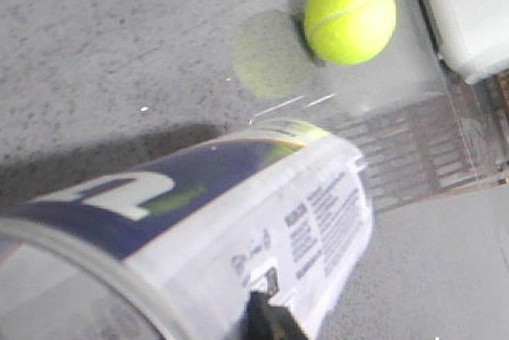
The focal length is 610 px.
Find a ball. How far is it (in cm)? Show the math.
Pixel: (350, 10)
Opposite edges: (305, 16), (395, 16)
Size in pixels = 395 - 305 = 90 px
Physical size: about 6.5 cm
Distance = focal length * physical size / size in pixels = 610 * 6.5 / 90 = 44.1 cm
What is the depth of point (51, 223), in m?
0.103
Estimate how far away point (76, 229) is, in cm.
10.2
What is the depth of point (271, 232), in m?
0.149
